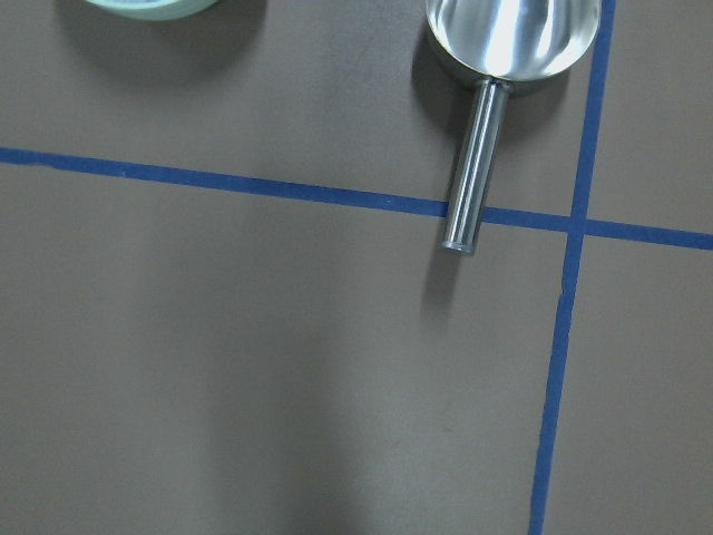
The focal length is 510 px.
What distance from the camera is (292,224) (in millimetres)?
325

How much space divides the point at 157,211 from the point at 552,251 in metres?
0.249

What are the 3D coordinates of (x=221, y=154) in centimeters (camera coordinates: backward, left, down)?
(-32.5, 8.6, -7.0)

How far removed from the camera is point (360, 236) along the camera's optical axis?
12.75 inches

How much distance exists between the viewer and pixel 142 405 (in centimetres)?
32.9

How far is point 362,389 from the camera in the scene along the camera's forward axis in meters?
0.325

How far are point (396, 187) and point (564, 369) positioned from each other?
15.5cm

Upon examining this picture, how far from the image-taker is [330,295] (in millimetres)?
325

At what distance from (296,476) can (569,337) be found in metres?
0.193

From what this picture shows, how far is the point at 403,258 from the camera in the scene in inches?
12.74

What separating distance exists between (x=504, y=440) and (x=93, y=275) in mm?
280

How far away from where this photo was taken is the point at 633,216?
12.56 inches

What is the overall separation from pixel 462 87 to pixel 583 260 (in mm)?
130

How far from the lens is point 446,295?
32.3 centimetres

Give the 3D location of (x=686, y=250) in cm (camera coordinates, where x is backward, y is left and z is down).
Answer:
(-31.8, -20.4, -1.0)

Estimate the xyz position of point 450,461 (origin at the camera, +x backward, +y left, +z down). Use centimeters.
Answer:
(-32.4, -5.8, 12.4)

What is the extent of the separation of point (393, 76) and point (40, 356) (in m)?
0.287

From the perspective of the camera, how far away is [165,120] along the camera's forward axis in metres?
0.326
